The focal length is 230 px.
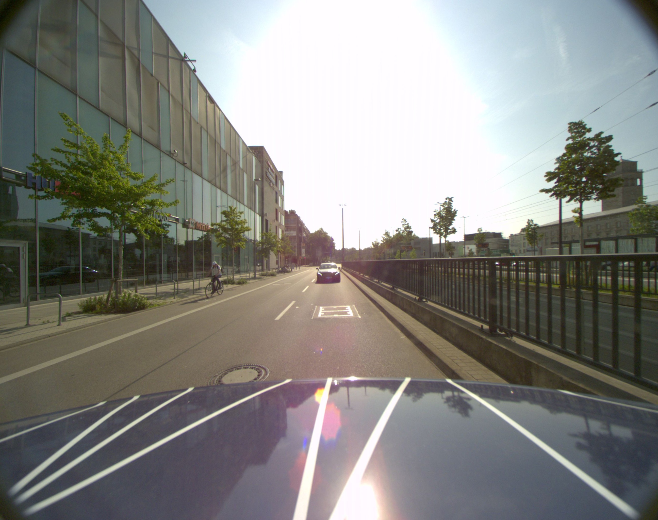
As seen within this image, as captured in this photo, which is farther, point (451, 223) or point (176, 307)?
point (451, 223)

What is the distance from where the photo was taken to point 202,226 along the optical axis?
19884 millimetres

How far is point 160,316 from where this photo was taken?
26.1ft

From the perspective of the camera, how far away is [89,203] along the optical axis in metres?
7.60

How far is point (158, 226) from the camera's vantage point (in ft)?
33.4

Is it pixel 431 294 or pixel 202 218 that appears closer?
pixel 431 294

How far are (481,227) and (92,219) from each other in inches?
1789

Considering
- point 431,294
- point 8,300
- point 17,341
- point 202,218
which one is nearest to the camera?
point 431,294

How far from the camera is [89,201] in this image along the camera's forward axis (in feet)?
23.0

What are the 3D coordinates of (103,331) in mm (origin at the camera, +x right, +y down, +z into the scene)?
(-6147, 1873, 6254)

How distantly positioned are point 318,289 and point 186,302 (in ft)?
22.0

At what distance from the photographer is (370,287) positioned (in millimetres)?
11208

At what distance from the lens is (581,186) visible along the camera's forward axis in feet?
26.2

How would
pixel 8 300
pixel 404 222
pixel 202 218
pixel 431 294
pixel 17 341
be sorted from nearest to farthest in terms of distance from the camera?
pixel 431 294 < pixel 17 341 < pixel 8 300 < pixel 202 218 < pixel 404 222

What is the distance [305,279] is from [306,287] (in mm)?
6786

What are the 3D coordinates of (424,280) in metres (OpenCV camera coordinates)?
(2.08, 0.40, 5.12)

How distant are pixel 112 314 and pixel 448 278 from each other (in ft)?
35.6

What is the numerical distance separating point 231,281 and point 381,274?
1359 centimetres

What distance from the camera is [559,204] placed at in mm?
10511

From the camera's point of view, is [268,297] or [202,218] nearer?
[268,297]

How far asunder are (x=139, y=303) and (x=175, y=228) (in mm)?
10052

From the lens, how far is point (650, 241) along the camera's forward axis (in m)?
17.1

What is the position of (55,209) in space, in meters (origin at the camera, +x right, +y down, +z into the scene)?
(-8.67, -1.69, 7.30)
